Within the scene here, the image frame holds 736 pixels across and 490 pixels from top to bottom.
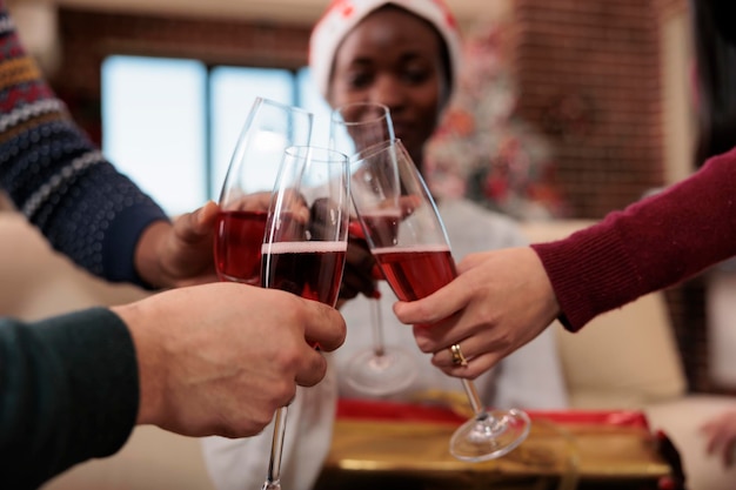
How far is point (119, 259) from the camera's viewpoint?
103cm

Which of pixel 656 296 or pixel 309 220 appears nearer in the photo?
pixel 309 220

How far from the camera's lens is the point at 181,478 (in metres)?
0.89

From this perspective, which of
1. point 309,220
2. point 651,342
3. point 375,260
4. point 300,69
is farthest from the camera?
point 300,69

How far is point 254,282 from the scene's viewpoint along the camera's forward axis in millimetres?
686

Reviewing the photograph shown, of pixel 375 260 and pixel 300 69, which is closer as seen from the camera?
pixel 375 260

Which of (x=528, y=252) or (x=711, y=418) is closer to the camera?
(x=528, y=252)

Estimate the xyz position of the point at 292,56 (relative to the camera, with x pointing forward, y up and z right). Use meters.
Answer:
(5.56, 1.45, -0.58)

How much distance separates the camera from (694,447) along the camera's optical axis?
1.29 meters

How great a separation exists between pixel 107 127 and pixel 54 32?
0.79 m

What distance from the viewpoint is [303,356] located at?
54 cm

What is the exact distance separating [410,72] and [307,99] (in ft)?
14.0

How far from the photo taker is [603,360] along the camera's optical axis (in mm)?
1897

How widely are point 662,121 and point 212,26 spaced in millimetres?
3278

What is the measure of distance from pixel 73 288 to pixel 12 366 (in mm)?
1273

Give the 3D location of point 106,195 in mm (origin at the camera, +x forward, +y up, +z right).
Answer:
(1048, 72, -380)

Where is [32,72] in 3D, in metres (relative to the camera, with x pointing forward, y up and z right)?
(1.08, 0.26, -0.50)

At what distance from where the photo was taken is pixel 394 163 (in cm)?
72

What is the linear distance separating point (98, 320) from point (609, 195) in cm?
449

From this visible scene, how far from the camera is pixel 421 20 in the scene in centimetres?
148

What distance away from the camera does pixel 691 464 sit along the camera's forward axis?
117 cm

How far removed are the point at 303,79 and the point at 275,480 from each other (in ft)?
17.7

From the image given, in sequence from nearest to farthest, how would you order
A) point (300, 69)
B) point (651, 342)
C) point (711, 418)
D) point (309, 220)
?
point (309, 220), point (711, 418), point (651, 342), point (300, 69)
